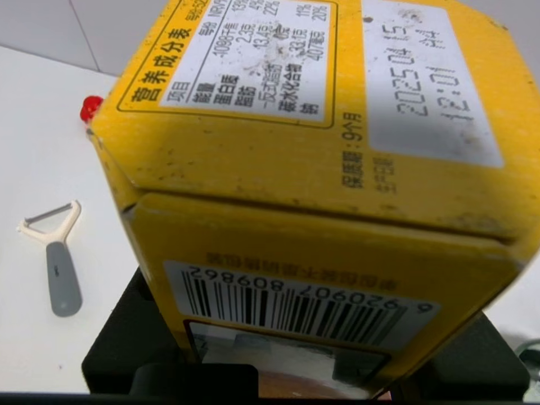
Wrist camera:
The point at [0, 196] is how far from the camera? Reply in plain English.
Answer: The depth is 434 mm.
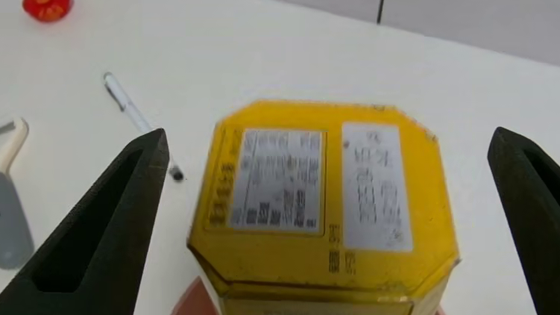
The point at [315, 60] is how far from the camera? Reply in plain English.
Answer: The depth is 461 mm.
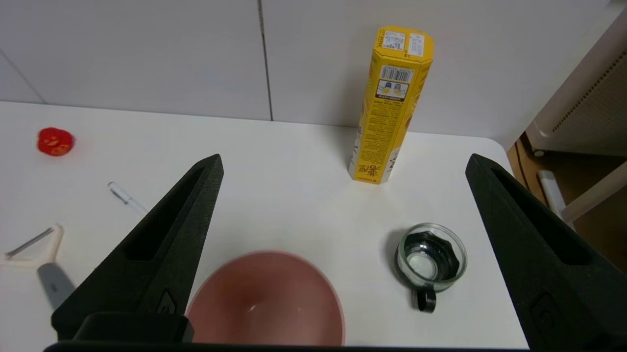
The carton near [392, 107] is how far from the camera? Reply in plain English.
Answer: The depth is 355 mm.
